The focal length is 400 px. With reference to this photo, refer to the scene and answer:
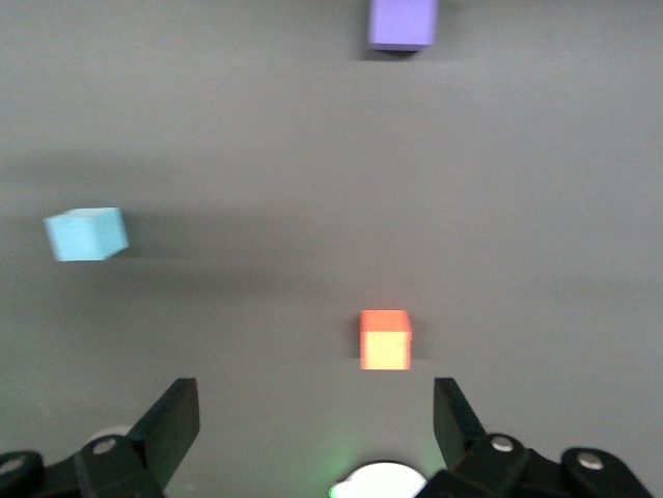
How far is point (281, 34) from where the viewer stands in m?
0.481

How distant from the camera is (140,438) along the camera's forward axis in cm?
11.5

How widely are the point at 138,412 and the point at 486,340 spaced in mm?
589

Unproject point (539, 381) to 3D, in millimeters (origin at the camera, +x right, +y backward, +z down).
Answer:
(327, -624, 209)

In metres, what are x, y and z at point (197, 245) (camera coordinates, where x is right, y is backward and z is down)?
(-0.192, -0.578, -0.005)

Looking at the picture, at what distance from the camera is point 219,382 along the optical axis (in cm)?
65.6

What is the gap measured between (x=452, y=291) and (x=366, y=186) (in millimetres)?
199

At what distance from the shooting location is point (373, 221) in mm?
552

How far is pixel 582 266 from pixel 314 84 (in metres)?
0.443

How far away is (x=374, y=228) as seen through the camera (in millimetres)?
556

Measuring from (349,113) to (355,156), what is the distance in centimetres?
5.4

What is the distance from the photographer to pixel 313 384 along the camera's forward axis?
25.51 inches

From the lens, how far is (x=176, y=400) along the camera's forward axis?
133 millimetres

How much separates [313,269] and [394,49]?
303mm

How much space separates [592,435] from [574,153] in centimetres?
47.1

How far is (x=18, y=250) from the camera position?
0.597 metres

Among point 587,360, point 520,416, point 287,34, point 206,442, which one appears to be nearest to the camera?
point 287,34

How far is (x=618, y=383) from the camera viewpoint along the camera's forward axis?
618 millimetres

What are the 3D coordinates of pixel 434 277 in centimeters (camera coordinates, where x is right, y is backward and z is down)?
(14.8, -57.6, 4.1)

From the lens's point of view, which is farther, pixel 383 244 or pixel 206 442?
pixel 206 442

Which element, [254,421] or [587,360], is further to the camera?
[254,421]

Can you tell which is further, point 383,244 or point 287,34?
point 383,244

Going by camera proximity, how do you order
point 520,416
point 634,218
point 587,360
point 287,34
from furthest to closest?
point 520,416 > point 587,360 > point 634,218 > point 287,34
